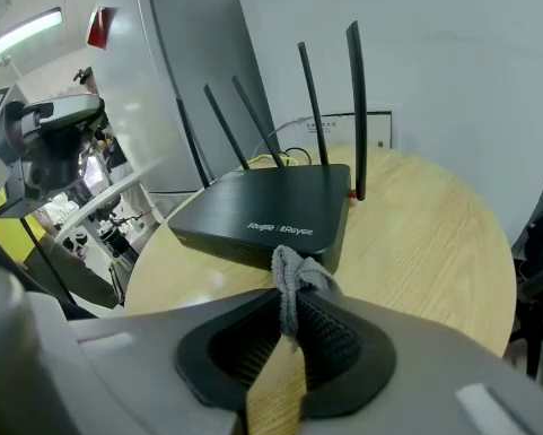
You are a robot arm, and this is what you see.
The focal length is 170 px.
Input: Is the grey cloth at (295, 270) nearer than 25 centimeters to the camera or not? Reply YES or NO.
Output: YES.
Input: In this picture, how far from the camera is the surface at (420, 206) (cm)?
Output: 16.8 centimeters.
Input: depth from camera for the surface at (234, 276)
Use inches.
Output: 7.1 inches.
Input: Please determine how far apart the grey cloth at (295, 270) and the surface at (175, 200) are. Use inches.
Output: 25.6 inches.
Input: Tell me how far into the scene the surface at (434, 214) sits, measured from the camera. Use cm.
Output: 15.0 centimeters.
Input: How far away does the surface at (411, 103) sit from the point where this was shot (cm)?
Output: 26.1 centimeters.
